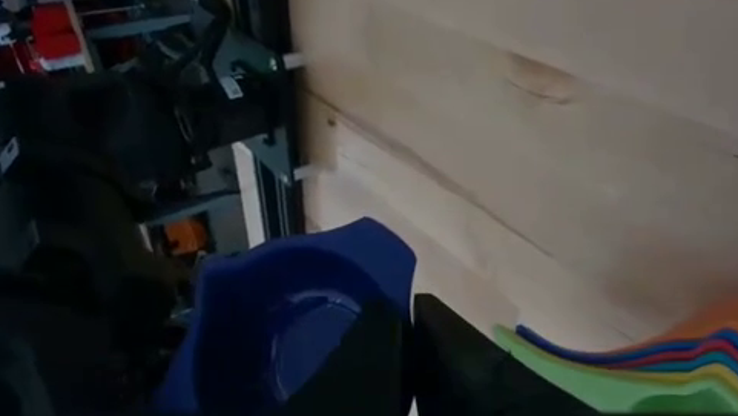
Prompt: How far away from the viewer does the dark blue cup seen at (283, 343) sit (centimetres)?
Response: The camera is 12.0 centimetres from the dark blue cup seen at (283, 343).

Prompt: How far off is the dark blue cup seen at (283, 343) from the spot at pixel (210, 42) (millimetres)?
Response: My estimate is 378 millimetres.

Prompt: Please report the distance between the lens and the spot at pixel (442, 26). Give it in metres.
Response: I'd say 0.263 metres.

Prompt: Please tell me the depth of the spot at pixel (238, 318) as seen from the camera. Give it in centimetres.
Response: Looks like 11.6 centimetres.

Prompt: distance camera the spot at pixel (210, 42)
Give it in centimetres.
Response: The camera is 43.4 centimetres from the spot at pixel (210, 42).

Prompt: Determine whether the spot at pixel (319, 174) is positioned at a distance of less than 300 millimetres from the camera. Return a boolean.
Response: False

